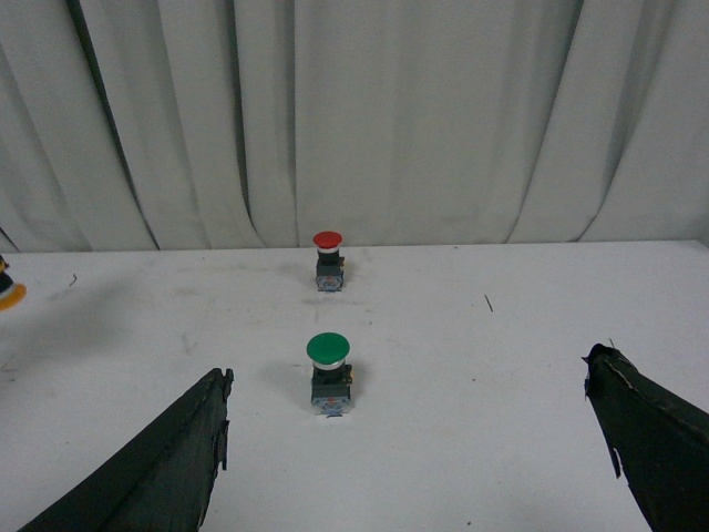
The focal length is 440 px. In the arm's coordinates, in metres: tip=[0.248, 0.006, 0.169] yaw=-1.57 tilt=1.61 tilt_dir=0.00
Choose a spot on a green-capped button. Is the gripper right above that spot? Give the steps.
Green-capped button: pixel (329, 378)
Where the gripper would land: below the image
Error right in the image ≈ -0.035 m
Error up in the image ≈ 0.230 m
Image right, in the arm's axes = (cos(yaw), sin(yaw)) = (cos(-1.57), sin(-1.57)) = (0.001, -1.000)
Image up, in the arm's axes = (-sin(yaw), cos(yaw)) = (1.000, 0.001)
Move = error right × image right + error up × image up = -0.035 × (0.001, -1.000) + 0.230 × (1.000, 0.001) = (0.230, 0.035) m
Goal = tip + move = (0.248, 0.006) + (0.230, 0.035) = (0.478, 0.041) m
Distance to move = √(0.230² + 0.035²) = 0.233 m
Lined up (within 0.02 m)? 0.233 ≥ 0.02, so no
